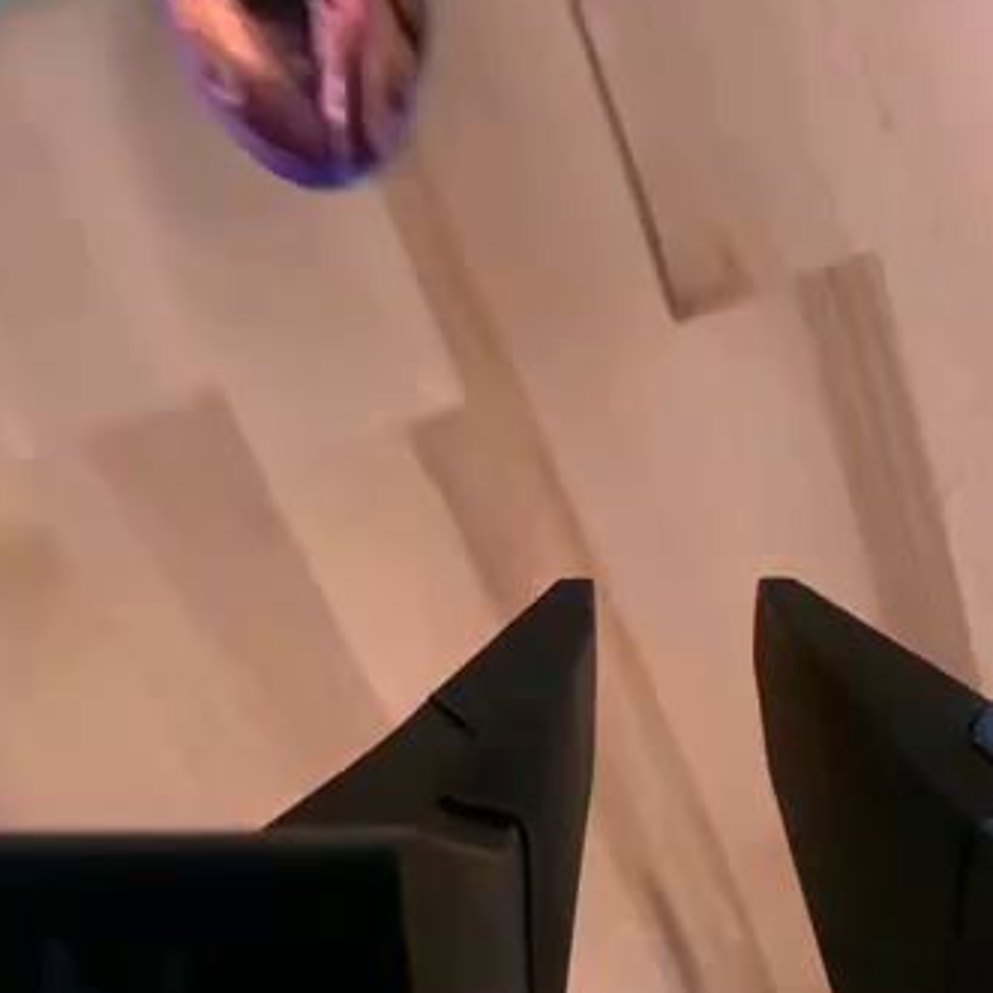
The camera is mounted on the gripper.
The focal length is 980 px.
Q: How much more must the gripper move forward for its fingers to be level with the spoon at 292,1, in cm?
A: ~6.6 cm
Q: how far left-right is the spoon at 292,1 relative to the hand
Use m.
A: 0.058 m left
